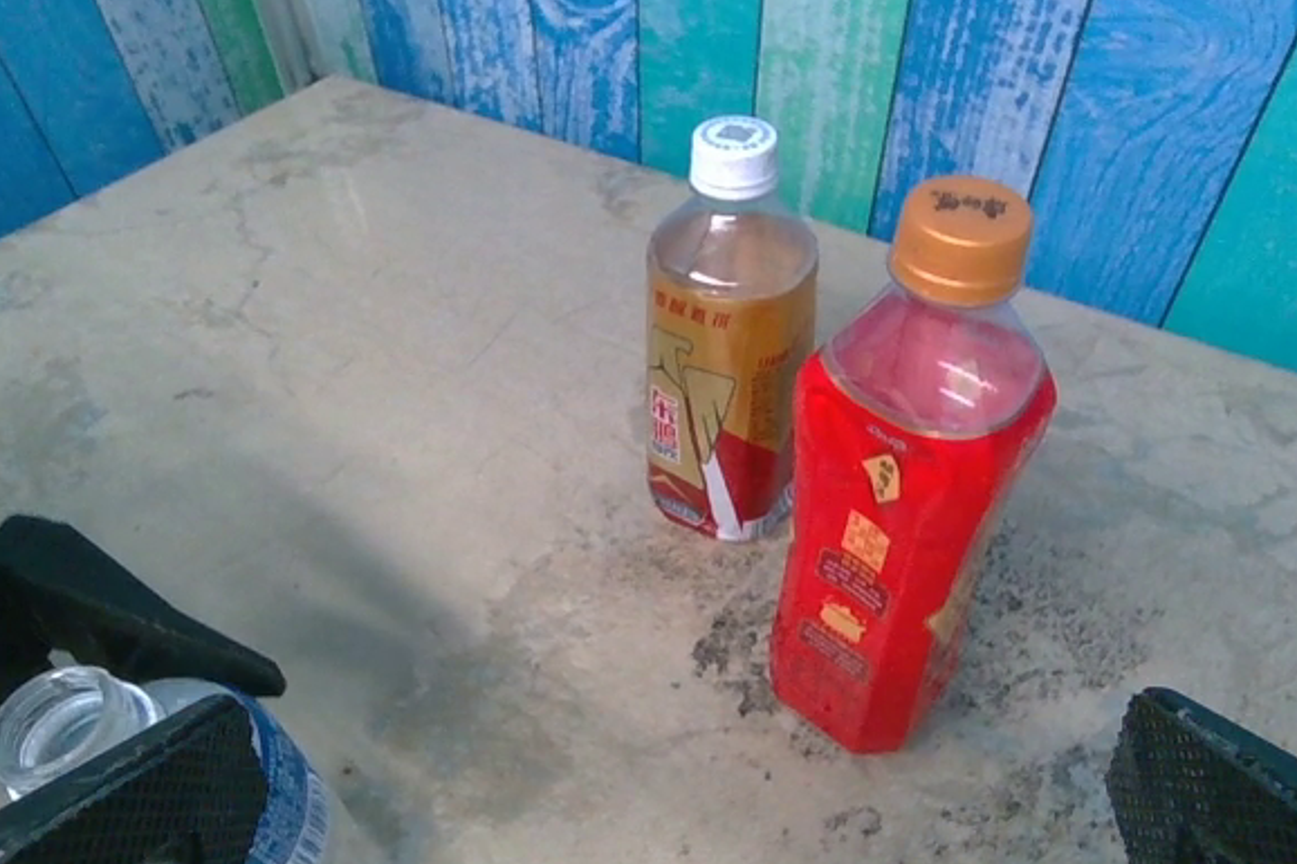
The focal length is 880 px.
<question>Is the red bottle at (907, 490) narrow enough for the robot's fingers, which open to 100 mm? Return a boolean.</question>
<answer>True</answer>
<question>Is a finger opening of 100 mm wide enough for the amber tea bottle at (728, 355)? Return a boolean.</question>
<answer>True</answer>
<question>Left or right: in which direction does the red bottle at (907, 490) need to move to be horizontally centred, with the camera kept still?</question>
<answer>Left</answer>
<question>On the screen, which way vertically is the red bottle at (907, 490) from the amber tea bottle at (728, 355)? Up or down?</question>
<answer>Down</answer>
